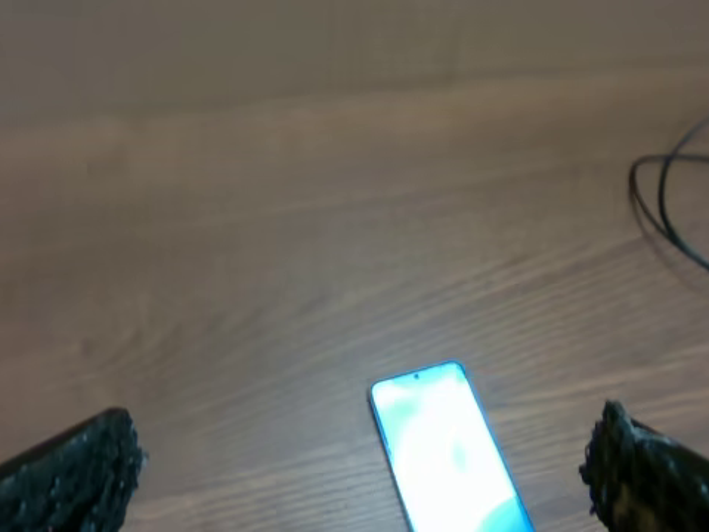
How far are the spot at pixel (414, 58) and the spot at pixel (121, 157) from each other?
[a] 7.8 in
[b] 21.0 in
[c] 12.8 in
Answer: [c] 12.8 in
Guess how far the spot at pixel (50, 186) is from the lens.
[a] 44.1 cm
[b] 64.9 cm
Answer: [a] 44.1 cm
